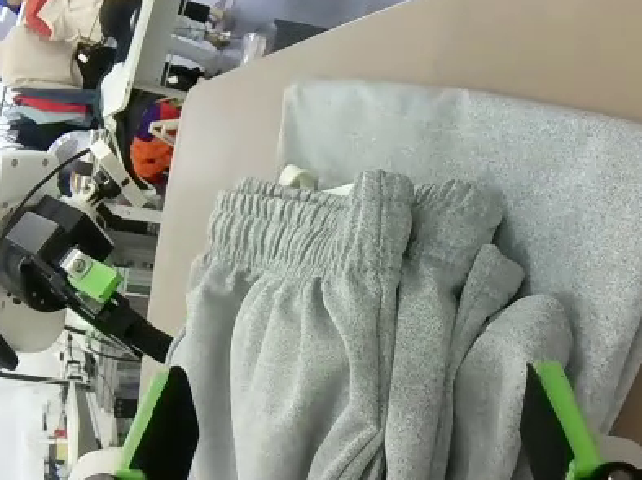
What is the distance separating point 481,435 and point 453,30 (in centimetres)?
19.3

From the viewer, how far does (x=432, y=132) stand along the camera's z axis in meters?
0.27

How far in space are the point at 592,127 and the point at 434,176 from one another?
0.294ft

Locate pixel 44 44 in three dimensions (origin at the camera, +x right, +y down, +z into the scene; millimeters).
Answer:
(-1832, -1255, 3465)

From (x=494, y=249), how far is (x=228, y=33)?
12.753 ft

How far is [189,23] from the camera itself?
12.174ft

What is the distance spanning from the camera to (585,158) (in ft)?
0.63

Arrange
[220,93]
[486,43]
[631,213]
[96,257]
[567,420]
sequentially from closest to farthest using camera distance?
[567,420]
[631,213]
[486,43]
[96,257]
[220,93]

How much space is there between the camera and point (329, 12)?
2.38m

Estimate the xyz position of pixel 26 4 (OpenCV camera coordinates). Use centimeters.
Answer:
(-188.4, -146.0, 322.8)

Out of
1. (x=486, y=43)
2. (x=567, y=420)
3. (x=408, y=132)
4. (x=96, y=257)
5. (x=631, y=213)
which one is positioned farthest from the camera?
(x=96, y=257)

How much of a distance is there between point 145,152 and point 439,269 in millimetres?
3280

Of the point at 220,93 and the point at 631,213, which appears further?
the point at 220,93

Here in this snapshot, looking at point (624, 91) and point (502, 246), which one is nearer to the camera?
point (624, 91)

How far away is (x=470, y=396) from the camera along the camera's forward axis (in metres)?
0.19

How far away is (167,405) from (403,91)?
0.21 metres

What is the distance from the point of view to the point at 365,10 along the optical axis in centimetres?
209.5

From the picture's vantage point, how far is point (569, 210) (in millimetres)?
198

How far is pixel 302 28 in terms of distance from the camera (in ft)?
6.41

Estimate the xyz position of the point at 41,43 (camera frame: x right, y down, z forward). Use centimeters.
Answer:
(-185.2, -126.4, 345.1)

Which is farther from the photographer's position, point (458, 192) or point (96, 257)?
point (96, 257)

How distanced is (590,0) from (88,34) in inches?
150.33

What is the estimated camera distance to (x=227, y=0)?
3950 mm
